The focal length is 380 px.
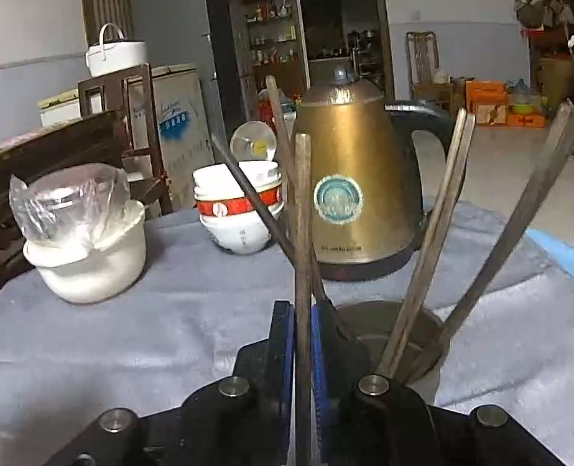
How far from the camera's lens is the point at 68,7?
178.0cm

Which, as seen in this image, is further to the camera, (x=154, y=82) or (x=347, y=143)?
(x=154, y=82)

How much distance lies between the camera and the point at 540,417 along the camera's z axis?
0.699 ft

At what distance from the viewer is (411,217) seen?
0.414 meters

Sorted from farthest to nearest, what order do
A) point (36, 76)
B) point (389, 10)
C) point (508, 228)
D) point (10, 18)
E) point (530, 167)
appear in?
point (389, 10)
point (530, 167)
point (36, 76)
point (10, 18)
point (508, 228)

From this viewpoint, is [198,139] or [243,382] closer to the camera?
[243,382]

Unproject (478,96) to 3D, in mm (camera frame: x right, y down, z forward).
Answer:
(2026, -1422, 3498)

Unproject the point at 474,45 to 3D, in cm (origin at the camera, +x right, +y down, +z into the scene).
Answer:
(222.2, -220.8, 374.8)

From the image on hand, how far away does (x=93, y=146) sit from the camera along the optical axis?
780 mm

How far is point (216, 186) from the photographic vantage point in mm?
464

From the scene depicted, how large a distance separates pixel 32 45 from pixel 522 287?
7.458 feet

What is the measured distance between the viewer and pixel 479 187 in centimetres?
211.4

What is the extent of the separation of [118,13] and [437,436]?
3131 mm

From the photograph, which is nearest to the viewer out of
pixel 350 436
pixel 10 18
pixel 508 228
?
pixel 350 436

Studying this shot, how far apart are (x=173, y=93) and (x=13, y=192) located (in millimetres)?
1781

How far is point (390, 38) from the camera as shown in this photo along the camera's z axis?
3.913 metres

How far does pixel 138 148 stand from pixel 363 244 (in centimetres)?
138.4

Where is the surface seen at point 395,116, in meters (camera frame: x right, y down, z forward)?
(0.115, -0.123, 0.381)

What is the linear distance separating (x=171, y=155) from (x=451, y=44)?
3602 mm

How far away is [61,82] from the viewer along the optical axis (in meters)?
1.824

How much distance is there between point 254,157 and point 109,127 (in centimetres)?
174.9

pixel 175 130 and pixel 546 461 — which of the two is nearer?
pixel 546 461

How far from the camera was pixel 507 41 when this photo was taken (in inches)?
143.64
